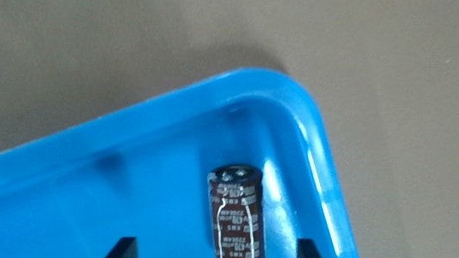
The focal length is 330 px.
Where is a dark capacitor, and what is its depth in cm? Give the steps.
Position in the image: (236, 223)
Edges: (212, 225), (262, 223)
Apparent span = √((262 - 212)² + (225 - 223)²) = 50 px
Actual span ≈ 2.7 cm
Distance = focal length · actual span / apparent span = 330 · 2.7 / 50 = 17.8 cm
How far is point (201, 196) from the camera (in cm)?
19.5
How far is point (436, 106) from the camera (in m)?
0.195
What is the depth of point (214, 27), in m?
0.173
